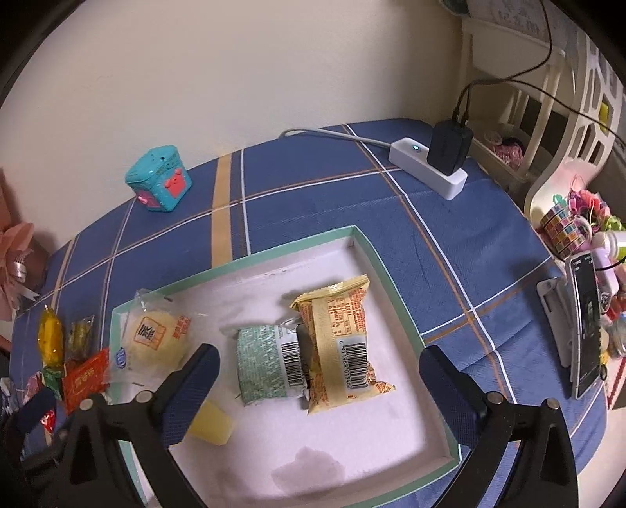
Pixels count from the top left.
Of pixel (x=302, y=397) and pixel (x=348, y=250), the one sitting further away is pixel (x=348, y=250).
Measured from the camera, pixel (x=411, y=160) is 0.29 m away.
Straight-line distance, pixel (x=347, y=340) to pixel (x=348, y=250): 0.11 m.
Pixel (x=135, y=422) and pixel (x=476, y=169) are 0.47 m apart.
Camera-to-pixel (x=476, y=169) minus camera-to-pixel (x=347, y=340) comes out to 0.16 m.
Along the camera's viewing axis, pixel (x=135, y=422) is 0.05 m out.
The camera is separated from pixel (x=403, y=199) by 0.28 m.
